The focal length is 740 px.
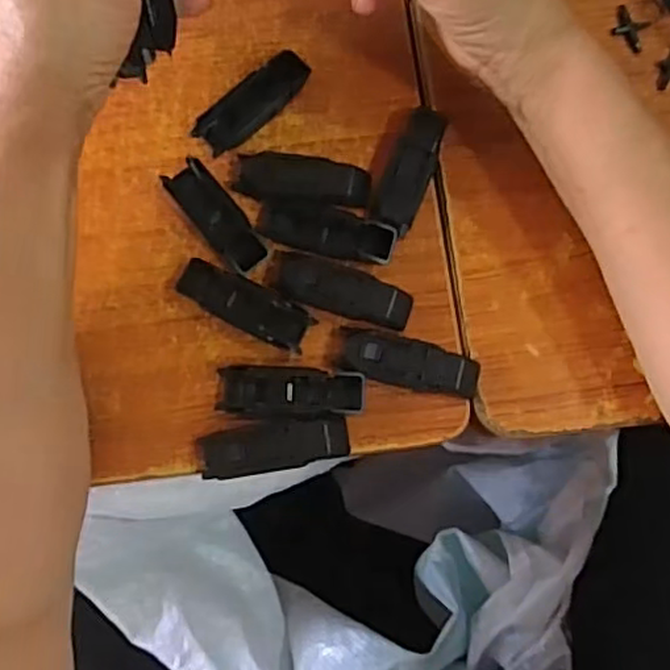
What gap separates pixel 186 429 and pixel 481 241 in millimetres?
170

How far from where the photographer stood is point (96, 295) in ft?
1.191

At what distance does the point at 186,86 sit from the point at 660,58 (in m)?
0.254

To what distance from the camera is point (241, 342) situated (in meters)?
0.358

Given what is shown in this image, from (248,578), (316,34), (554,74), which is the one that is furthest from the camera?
(248,578)

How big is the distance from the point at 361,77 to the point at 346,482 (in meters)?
0.413

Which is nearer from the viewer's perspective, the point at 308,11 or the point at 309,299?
the point at 309,299

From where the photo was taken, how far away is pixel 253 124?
371 millimetres

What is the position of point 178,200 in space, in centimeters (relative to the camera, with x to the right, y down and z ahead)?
(-7.8, -6.7, 36.3)

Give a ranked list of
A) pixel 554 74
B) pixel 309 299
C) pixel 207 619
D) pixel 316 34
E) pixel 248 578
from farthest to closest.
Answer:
1. pixel 248 578
2. pixel 207 619
3. pixel 316 34
4. pixel 309 299
5. pixel 554 74

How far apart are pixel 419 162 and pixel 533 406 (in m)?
0.130

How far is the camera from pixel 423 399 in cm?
35.3

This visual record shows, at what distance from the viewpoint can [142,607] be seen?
433mm

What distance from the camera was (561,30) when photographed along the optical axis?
11.89 inches

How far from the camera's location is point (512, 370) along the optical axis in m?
0.353

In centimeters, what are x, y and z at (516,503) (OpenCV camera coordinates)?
(11.8, 10.9, 48.3)

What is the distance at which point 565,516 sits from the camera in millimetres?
438

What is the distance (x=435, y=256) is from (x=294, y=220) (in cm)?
7.2

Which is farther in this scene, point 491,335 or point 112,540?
point 112,540

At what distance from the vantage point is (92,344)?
35.8cm

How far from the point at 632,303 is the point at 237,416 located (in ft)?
0.605

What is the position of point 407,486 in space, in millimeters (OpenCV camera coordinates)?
(65, 135, 670)

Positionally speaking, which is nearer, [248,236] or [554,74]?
[554,74]
